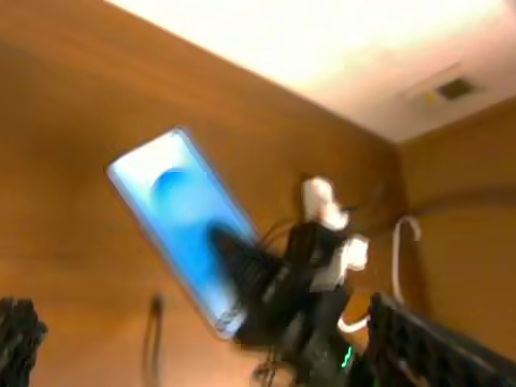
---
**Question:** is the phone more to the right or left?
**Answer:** left

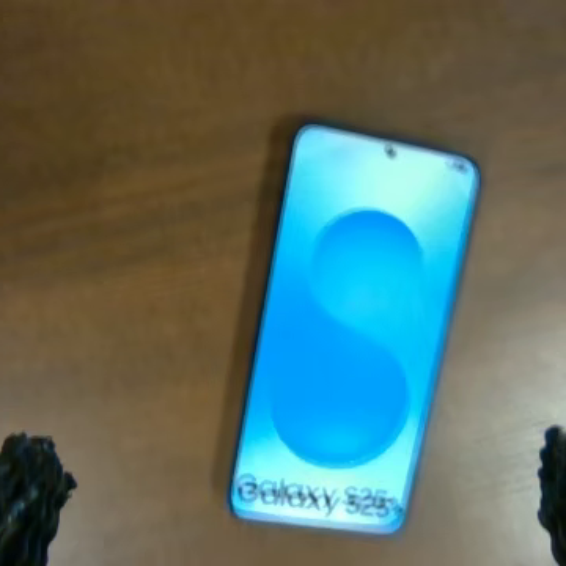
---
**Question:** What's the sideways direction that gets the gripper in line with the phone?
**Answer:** right

